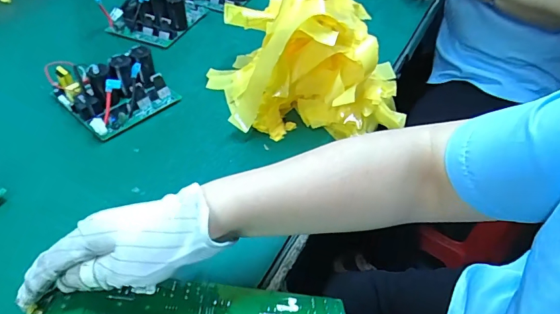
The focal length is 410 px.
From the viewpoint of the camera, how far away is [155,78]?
553 mm

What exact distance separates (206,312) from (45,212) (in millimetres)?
242

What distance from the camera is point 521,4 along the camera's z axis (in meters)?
0.67

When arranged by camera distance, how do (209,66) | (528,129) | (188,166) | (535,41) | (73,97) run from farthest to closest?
(535,41) > (209,66) > (73,97) > (188,166) > (528,129)

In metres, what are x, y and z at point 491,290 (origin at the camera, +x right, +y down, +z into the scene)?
(0.229, 0.145, 0.442)

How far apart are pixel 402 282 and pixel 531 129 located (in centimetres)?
34.3

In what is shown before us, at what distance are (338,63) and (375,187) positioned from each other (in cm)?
21.5

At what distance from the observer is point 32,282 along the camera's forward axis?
277mm

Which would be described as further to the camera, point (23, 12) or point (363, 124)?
point (23, 12)

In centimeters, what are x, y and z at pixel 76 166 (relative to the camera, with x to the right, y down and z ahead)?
(-24.2, 1.1, 48.2)

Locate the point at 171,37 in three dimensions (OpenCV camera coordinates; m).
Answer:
(-0.180, -0.199, 0.678)

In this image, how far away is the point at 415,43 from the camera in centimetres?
70.3

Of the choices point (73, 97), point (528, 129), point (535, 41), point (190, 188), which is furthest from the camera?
point (535, 41)

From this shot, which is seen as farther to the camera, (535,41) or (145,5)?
(535,41)

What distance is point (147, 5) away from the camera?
677mm

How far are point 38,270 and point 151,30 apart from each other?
499 mm

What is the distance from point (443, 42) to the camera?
871 millimetres

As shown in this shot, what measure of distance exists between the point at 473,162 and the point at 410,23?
0.54 metres

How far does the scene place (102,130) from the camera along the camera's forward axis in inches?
19.66

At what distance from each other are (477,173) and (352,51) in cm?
23.9

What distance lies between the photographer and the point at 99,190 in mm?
460

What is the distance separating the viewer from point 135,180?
467 mm
